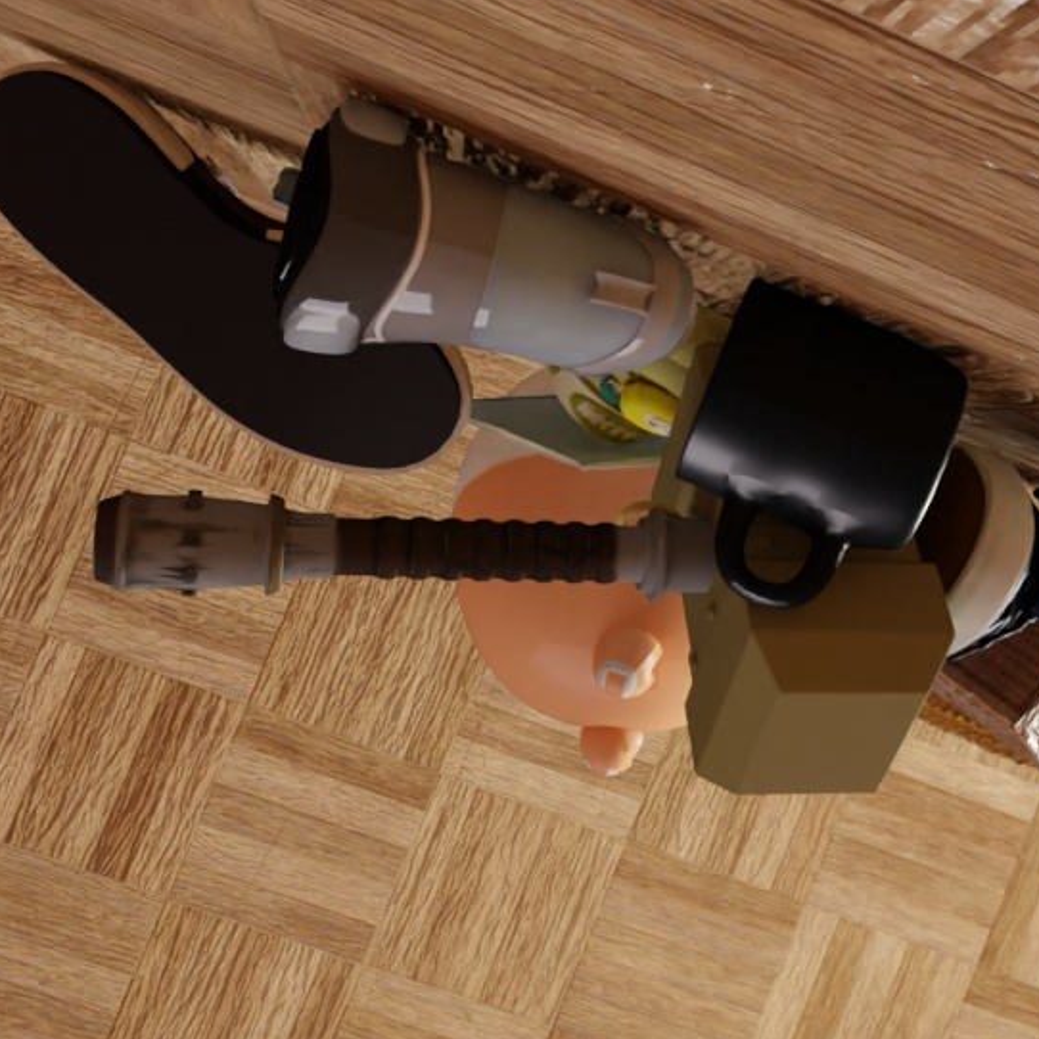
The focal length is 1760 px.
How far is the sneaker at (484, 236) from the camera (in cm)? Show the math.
Edge pixels: (279, 252), (692, 284)
True span parallel to the image plane ≈ 17.0 cm
Span in pixels = √((692 − 279)² + (284 − 252)²) = 414 px
Depth = focal length × true span / span in pixels = 1760 × 17.0 / 414 = 72.3 cm
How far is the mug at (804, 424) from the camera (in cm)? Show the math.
Edge pixels: (865, 319), (748, 602)
True span parallel to the image plane ≈ 12.0 cm
Span in pixels = √((865 − 748)² + (602 − 319)²) = 306 px
Depth = focal length × true span / span in pixels = 1760 × 12.0 / 306 = 69.0 cm
